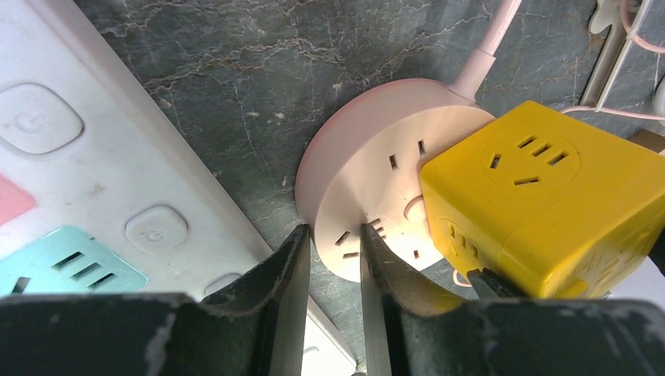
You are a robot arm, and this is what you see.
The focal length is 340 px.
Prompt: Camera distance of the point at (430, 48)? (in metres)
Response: 0.148 m

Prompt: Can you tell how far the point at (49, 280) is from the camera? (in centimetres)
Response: 9.8 cm

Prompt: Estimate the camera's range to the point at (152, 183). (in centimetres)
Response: 9.5 cm

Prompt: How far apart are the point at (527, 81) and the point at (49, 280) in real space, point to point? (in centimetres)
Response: 22.9 cm

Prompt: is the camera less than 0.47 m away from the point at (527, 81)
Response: Yes

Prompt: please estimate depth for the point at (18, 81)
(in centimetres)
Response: 7.0 cm

